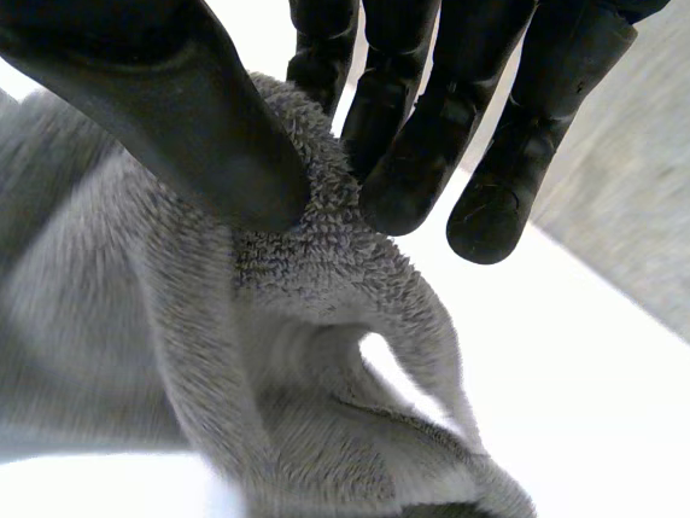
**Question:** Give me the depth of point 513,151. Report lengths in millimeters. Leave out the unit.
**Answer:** 119

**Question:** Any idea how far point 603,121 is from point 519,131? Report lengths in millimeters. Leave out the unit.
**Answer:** 593

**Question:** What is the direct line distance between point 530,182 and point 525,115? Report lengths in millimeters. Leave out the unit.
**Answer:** 18

